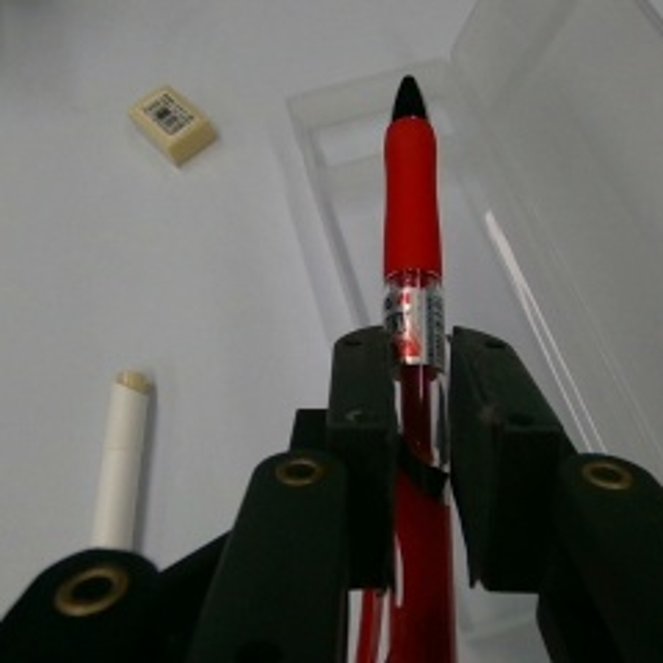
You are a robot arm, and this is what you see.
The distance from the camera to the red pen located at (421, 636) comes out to 8cm.
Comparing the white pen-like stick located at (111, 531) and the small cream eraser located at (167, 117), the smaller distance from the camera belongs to the white pen-like stick.
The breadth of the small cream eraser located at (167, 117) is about 3cm.
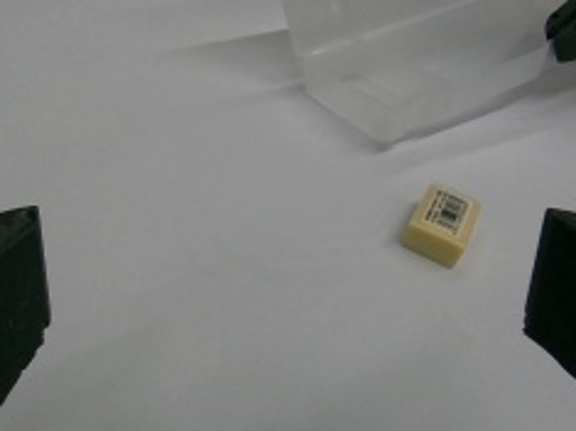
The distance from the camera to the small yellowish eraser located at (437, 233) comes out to 21cm.
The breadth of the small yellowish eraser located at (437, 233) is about 2cm.
